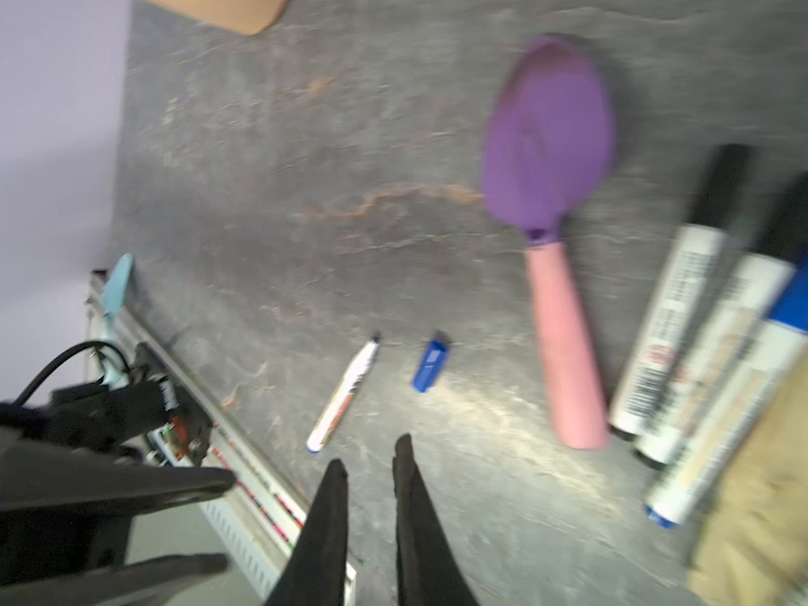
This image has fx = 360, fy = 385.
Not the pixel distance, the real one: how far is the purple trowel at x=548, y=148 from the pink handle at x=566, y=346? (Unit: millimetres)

94 millimetres

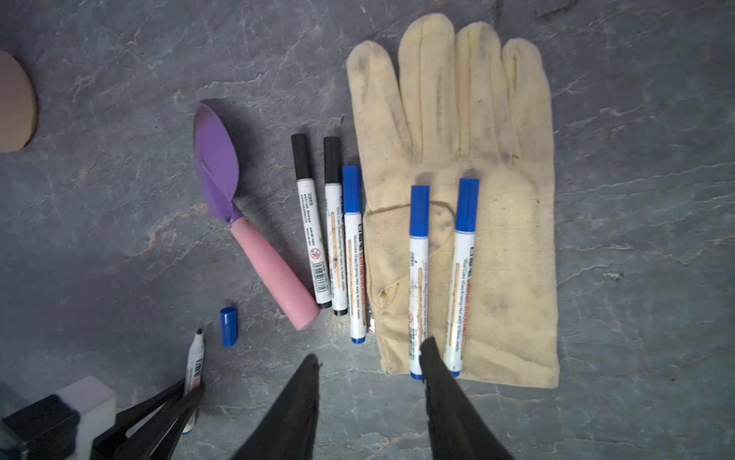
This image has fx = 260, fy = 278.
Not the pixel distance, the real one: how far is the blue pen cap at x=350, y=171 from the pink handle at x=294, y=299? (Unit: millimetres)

108 millimetres

